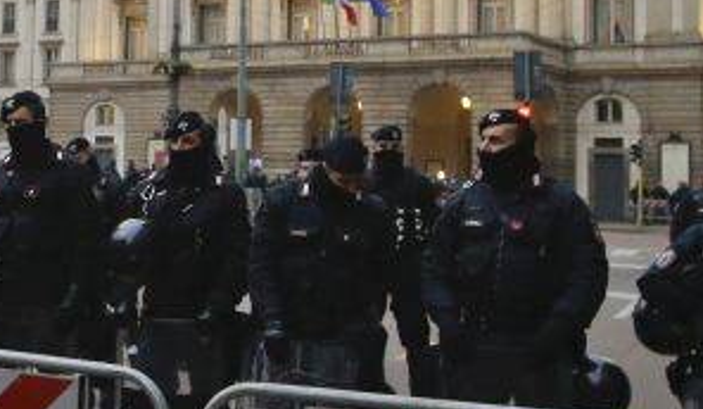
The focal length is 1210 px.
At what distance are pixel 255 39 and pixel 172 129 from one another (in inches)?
2116

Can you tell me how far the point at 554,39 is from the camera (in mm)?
54538

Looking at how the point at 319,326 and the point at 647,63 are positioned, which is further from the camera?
the point at 647,63

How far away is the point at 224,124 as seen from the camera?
55.7 meters

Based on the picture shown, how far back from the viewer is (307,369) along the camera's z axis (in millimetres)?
6028

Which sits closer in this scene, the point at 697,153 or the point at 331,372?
the point at 331,372

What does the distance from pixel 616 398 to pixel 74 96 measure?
194 feet

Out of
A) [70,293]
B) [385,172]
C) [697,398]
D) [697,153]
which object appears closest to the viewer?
[697,398]

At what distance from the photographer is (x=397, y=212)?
828 centimetres

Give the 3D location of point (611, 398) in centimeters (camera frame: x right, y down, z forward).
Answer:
(122, 93, 610)

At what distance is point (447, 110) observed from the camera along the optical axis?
55.7 meters

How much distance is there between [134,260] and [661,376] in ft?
23.5

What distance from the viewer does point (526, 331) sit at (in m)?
5.82

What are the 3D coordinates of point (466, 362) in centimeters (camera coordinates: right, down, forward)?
(53, 74, 585)

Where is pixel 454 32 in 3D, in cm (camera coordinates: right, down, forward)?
(450, -772, 5536)

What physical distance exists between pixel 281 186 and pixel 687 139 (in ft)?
159

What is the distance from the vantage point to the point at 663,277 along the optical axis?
5668 millimetres

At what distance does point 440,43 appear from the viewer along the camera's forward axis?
51.7 m

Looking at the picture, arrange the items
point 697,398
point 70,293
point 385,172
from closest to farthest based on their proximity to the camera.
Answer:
point 697,398, point 70,293, point 385,172

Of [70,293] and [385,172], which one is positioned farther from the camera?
[385,172]

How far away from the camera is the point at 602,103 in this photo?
5371 cm

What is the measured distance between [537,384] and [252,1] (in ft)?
183

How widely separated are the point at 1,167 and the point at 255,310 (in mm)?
2011
